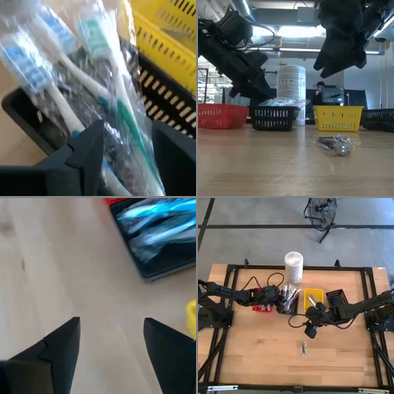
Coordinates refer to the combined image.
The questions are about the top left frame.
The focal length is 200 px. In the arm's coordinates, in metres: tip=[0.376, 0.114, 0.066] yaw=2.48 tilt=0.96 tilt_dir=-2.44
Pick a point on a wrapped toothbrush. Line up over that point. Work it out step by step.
Wrapped toothbrush: at (110, 92)
Where the gripper would land: (113, 143)
Offset right in the picture ~ -0.005 m
Offset up in the picture ~ 0.032 m
Picture right, in the arm's axes = (cos(yaw), sin(yaw)) = (cos(2.48), sin(2.48)) = (-0.789, 0.614)
Picture up, in the arm's axes = (-sin(yaw), cos(yaw)) = (-0.614, -0.789)
Move = offset right * picture right + offset up * picture up = -0.005 * (-0.789, 0.614) + 0.032 * (-0.614, -0.789) = (-0.016, -0.028) m
Goal = tip + move = (0.376, 0.114) + (-0.016, -0.028) = (0.360, 0.086) m
Length of the move = sqrt((-0.016)**2 + (-0.028)**2) = 0.032 m
Lined up before the move (within 0.02 m)? 0.032 >= 0.02, so no
